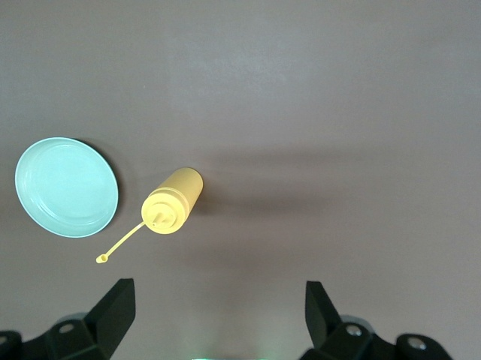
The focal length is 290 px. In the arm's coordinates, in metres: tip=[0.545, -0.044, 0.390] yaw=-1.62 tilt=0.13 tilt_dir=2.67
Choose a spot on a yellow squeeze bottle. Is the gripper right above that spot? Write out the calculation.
Yellow squeeze bottle: pixel (167, 206)
Going straight down, the gripper lands at: (245, 165)
Gap right in the image ≈ -0.098 m
Gap up in the image ≈ -0.027 m
Image right, in the arm's axes = (cos(yaw), sin(yaw)) = (cos(-1.62), sin(-1.62)) = (-0.049, -0.999)
Image up, in the arm's axes = (-sin(yaw), cos(yaw)) = (0.999, -0.049)
Move = gap right × image right + gap up × image up = -0.098 × (-0.049, -0.999) + (-0.027) × (0.999, -0.049) = (-0.022, 0.099) m
New position = tip + move = (0.545, -0.044) + (-0.022, 0.099) = (0.523, 0.055) m
Length of the move = √((-0.022)² + 0.099²) = 0.101 m
Lined up (within 0.02 m)? 0.101 ≥ 0.02, so no
